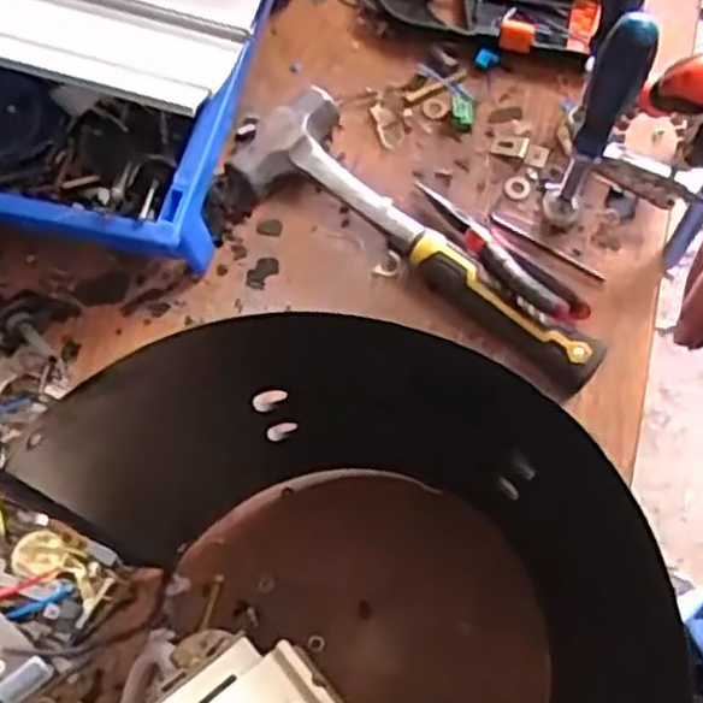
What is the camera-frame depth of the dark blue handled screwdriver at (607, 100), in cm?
56.8
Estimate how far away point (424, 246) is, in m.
0.59
